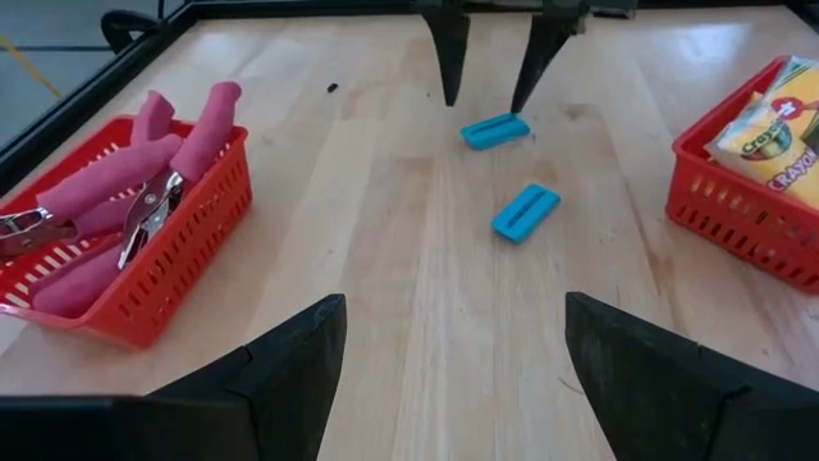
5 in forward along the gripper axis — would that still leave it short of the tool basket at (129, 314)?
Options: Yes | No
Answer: No
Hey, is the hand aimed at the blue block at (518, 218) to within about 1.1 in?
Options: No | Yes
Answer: No
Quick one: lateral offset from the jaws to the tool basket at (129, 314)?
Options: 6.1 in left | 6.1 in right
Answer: 6.1 in left
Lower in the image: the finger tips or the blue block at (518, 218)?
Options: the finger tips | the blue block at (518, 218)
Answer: the finger tips
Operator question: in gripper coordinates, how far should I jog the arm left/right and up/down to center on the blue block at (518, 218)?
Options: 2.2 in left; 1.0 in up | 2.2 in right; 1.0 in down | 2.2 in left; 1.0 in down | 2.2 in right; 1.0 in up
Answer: 2.2 in right; 1.0 in down
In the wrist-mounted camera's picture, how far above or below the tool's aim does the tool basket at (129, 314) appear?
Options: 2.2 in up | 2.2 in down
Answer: 2.2 in down
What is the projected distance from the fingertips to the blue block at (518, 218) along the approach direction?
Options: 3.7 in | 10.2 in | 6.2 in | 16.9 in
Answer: 6.2 in
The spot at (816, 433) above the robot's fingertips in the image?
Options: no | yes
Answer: no
